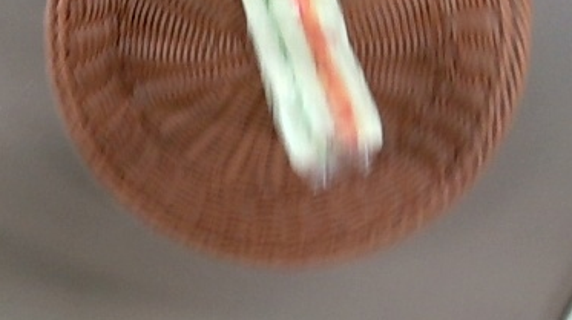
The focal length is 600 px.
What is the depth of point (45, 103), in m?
0.449
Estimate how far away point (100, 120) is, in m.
0.409
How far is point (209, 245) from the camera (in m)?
0.421
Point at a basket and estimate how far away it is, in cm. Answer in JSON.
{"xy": [154, 69], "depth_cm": 42.0}
